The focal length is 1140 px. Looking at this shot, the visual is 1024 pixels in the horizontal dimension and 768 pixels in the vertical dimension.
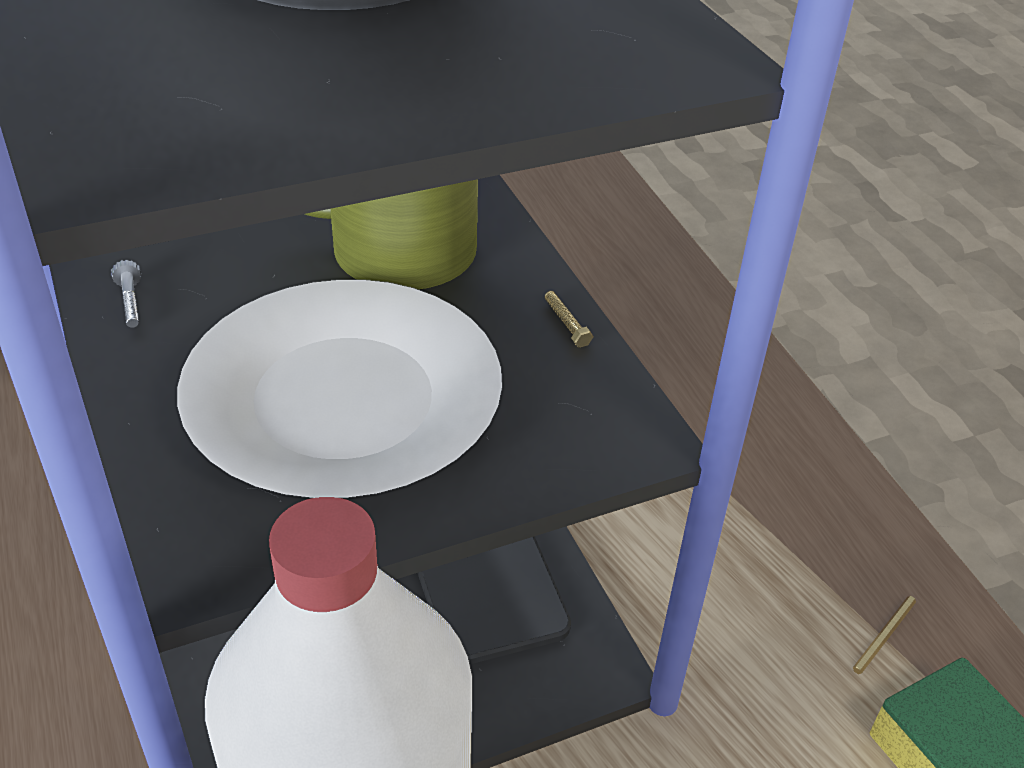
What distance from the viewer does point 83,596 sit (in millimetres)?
684

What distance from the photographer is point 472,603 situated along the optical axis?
667 mm

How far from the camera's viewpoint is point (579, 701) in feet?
2.070

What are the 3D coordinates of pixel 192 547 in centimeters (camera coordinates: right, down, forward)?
(-13.1, 6.7, 46.6)

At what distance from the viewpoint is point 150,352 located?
0.552 meters

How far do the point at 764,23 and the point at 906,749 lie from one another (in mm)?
2483

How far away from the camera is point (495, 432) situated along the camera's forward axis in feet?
1.709

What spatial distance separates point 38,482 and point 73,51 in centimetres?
43.7

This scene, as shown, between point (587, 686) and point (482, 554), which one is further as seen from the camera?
point (482, 554)

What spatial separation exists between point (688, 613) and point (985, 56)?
2.544 m

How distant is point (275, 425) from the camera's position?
1.684 feet

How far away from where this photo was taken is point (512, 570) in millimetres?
686

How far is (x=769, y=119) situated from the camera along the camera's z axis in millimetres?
388

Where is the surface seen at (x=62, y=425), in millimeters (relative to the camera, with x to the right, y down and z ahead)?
(-135, 12, 342)

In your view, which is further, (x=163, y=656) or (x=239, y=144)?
(x=163, y=656)

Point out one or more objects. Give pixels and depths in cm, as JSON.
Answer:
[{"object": "bolt", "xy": [568, 319], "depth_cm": 57.1}]

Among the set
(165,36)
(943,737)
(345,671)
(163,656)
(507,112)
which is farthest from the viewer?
(163,656)

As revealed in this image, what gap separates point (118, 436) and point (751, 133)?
2.093 metres
